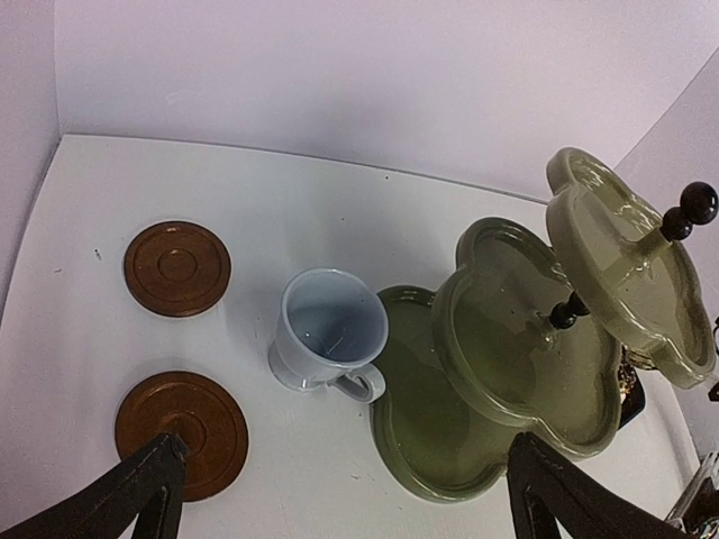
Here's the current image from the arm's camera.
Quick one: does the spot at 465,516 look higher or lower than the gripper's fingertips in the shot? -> lower
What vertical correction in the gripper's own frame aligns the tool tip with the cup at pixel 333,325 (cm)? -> 10.8 cm down
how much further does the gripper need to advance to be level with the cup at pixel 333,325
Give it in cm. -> approx. 22.3 cm
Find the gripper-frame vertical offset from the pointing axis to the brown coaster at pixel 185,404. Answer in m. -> 0.136 m down
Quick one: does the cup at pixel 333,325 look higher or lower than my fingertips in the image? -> higher
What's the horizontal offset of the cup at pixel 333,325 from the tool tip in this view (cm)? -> 1.5 cm to the left
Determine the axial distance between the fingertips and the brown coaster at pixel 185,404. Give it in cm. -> approx. 14.1 cm
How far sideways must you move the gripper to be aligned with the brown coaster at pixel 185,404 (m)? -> 0.133 m to the left
